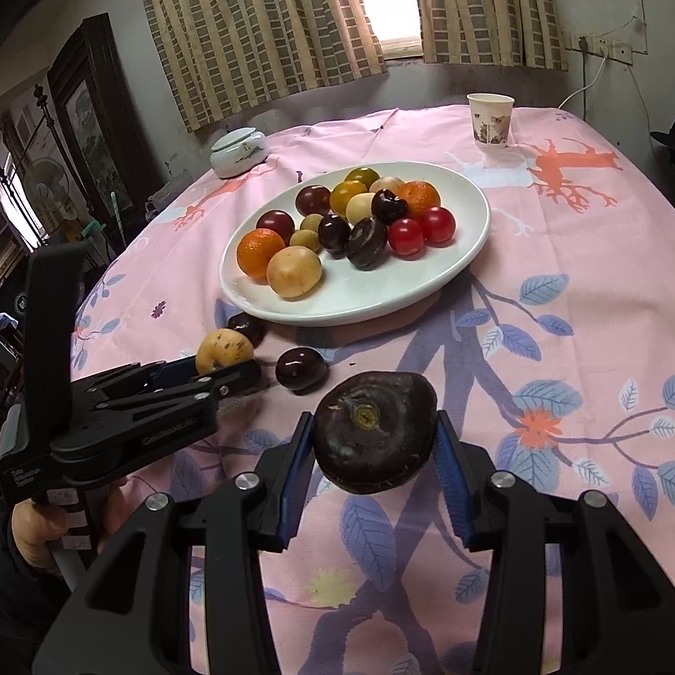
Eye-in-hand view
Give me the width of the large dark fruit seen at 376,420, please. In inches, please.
roughly 1.6 inches
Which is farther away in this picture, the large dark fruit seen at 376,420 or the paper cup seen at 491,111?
the paper cup
